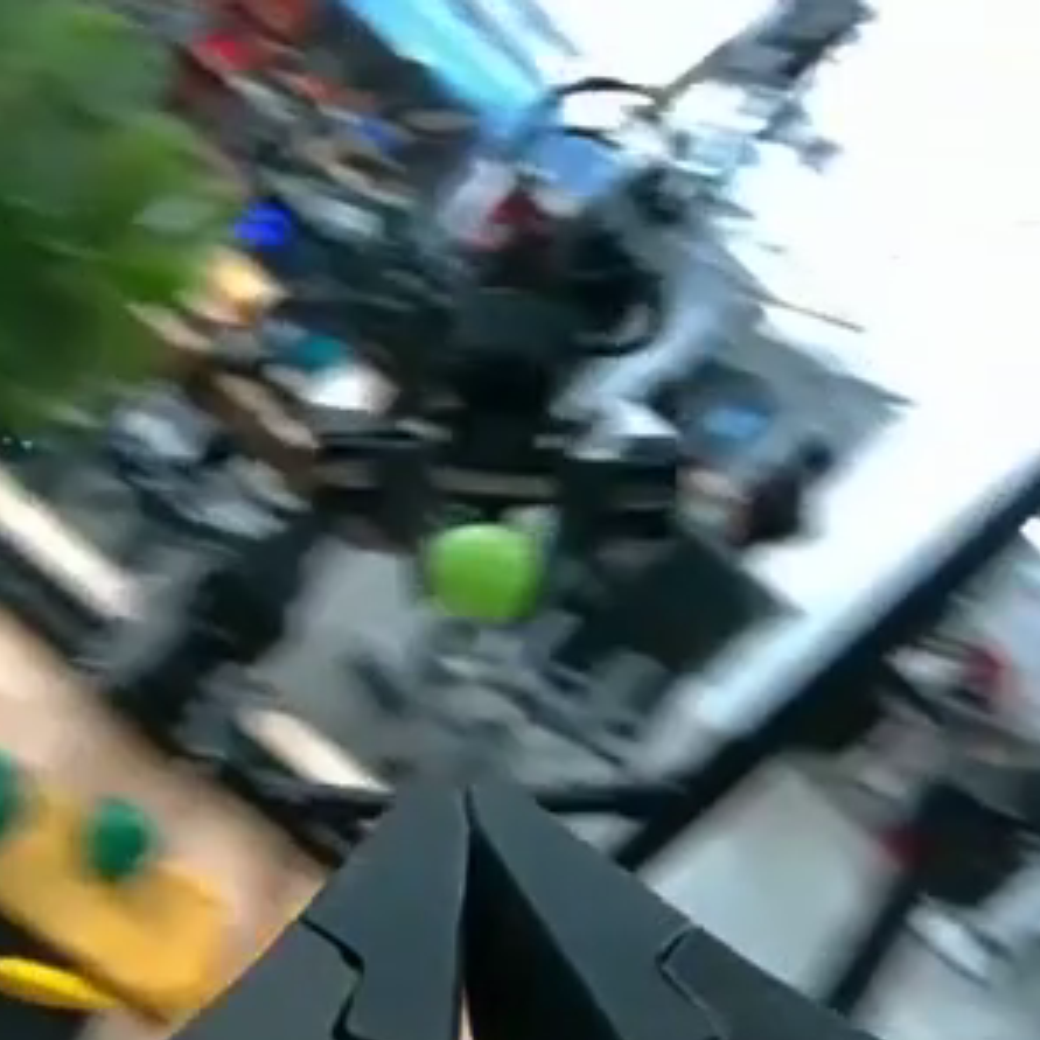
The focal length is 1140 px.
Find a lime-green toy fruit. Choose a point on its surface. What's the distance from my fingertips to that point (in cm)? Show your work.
Where the fingertips would meet: at (480, 837), depth ≈ 11.0 cm
Lime-green toy fruit: at (481, 562), depth ≈ 57.1 cm
Ahead = object depth - fingertip depth = 57.1 - 11.0 = 46.1 cm
Right of the fingertips ≈ 4.3 cm
Down from the fingertips ≈ -5.8 cm
Straight-line distance = sqrt(ahead^2 + right^2 + down^2) = sqrt(46.1^2 + 4.3^2 + (-5.8)^2) = 46.7 cm
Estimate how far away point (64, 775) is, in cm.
77.1
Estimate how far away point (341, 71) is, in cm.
435.9
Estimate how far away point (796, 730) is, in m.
0.824
